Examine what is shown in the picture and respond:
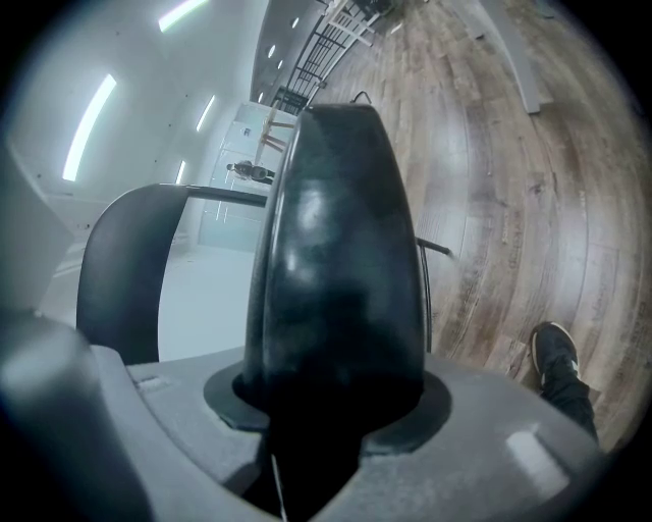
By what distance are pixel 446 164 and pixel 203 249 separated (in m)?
5.457

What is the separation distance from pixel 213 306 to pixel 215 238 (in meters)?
3.380

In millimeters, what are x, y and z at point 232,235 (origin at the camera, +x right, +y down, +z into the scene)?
(-2938, -866, 4270)

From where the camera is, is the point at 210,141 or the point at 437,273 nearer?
the point at 437,273

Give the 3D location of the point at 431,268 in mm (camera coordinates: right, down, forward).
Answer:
(382, 21, 502)

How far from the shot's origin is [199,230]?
12.312ft

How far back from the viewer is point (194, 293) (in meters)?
1.720

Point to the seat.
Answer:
(341, 255)

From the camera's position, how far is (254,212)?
4.450 m

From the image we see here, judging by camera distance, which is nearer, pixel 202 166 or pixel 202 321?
pixel 202 321

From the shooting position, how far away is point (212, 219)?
389.2 centimetres

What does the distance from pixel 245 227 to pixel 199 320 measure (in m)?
3.774

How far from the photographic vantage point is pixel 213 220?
391.4 cm

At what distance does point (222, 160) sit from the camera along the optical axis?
11.868 feet

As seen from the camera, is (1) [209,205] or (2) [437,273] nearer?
(2) [437,273]

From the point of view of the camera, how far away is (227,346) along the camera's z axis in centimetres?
112.5

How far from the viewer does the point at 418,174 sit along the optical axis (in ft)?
1.880

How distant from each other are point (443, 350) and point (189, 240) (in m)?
5.634
